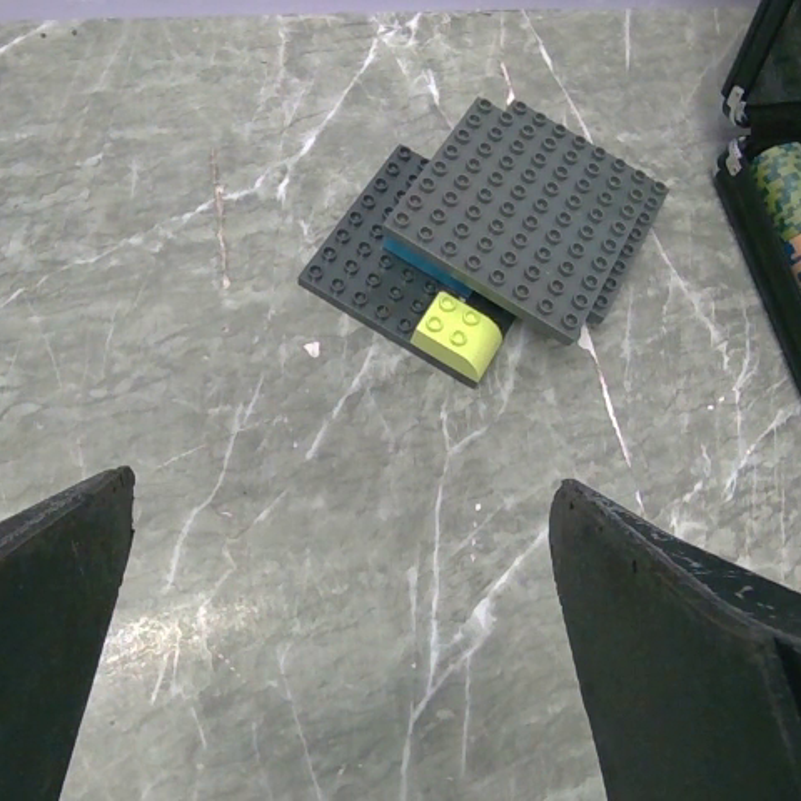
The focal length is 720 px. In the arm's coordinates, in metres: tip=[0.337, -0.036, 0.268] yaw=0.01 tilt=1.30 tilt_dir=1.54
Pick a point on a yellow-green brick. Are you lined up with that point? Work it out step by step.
Yellow-green brick: pixel (456, 334)
Going straight down, the gripper lands at: (289, 627)
Error right in the image ≈ 0.087 m
Error up in the image ≈ 0.163 m
Image right, in the arm's axes = (cos(yaw), sin(yaw)) = (cos(0.01), sin(0.01)) = (1.000, 0.010)
Image up, in the arm's axes = (-sin(yaw), cos(yaw)) = (-0.010, 1.000)
Move = error right · image right + error up · image up = 0.087 · (1.000, 0.010) + 0.163 · (-0.010, 1.000) = (0.085, 0.164) m
Target = tip + move = (0.337, -0.036) + (0.085, 0.164) = (0.422, 0.128) m
Length of the move = √(0.085² + 0.164²) = 0.185 m
Lined up (within 0.02 m)? 0.185 ≥ 0.02, so no
